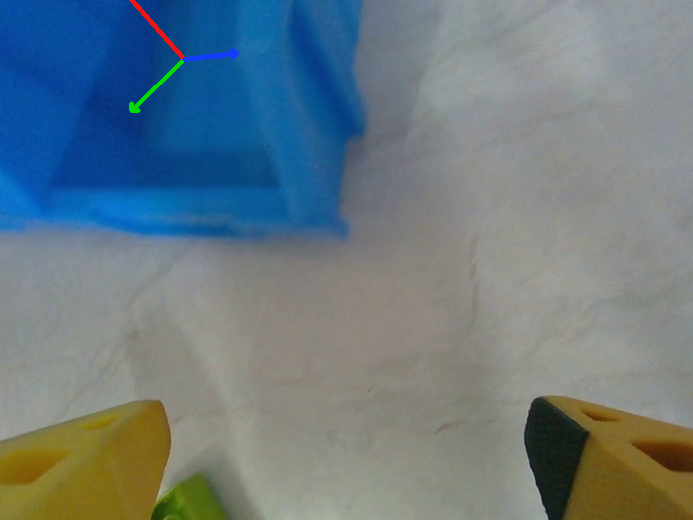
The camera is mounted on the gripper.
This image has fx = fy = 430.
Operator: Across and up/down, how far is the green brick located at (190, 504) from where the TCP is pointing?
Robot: Left by 7.2cm, down by 11.5cm.
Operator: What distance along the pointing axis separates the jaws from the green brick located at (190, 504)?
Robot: 5.8cm.
